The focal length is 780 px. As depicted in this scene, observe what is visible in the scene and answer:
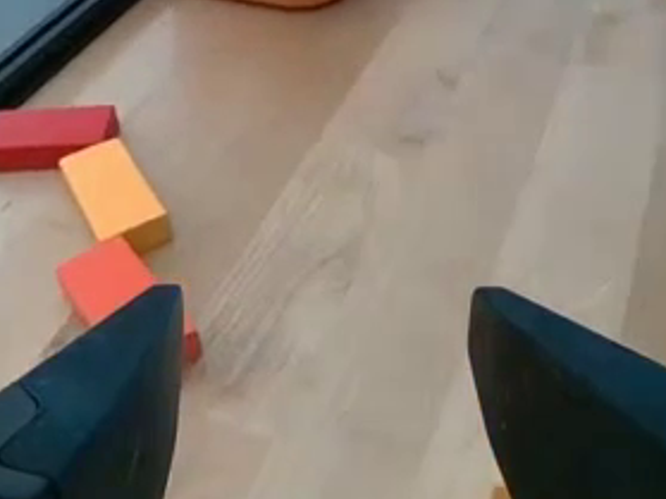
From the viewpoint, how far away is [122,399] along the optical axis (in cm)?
7.4

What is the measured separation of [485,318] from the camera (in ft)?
0.338

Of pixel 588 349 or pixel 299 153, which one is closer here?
pixel 588 349

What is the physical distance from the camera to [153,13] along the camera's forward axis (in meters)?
0.445

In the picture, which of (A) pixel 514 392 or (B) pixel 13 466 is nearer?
(B) pixel 13 466

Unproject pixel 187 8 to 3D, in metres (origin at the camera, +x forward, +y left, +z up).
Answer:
(0.448, 0.087, 0.144)

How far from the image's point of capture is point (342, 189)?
1.090 feet

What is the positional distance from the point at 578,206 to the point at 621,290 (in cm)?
4.4

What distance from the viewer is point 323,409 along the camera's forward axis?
0.853 feet

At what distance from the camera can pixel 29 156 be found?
34.4cm

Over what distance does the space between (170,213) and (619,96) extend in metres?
0.213

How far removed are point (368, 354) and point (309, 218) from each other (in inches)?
2.82

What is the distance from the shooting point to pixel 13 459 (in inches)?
2.37

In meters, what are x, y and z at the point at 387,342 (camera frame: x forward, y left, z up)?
(0.277, -0.018, -0.032)

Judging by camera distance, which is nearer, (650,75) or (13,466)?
(13,466)

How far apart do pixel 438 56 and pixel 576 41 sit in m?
0.070

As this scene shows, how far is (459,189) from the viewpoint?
329 mm

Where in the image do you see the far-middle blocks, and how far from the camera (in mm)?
(111, 201), 312 mm
